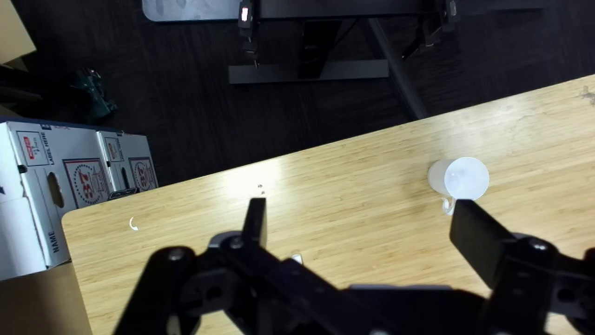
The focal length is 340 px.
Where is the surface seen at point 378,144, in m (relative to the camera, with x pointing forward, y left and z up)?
(0.643, -0.155, 0.046)

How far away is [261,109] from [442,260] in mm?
968

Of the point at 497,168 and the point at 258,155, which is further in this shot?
the point at 258,155

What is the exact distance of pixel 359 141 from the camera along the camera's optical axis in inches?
25.34

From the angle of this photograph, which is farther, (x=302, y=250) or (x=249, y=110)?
(x=249, y=110)

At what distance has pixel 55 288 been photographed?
33.42 inches

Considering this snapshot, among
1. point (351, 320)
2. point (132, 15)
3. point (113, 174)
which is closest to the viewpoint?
point (351, 320)

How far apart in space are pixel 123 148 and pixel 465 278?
3.687ft

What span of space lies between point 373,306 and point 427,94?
4.710ft

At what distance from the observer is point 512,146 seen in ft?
2.086

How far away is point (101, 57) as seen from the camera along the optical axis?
140.4 centimetres

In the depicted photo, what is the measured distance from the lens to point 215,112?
4.648 ft

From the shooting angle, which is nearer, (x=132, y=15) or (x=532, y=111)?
(x=532, y=111)

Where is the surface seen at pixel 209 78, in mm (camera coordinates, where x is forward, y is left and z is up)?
(1405, 357, 373)

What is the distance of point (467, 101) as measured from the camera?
1.385 metres

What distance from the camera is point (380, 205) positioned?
25.57 inches

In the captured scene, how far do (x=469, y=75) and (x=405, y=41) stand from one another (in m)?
0.293

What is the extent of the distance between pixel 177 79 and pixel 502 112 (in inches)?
47.14

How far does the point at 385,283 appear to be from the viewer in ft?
2.156

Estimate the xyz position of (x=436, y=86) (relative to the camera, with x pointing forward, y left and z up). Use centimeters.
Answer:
(138.0, -56.5, 33.5)

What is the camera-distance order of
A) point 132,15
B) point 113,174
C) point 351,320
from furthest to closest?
point 132,15
point 113,174
point 351,320

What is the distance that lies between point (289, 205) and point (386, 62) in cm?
90.2

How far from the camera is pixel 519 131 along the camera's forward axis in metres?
0.634
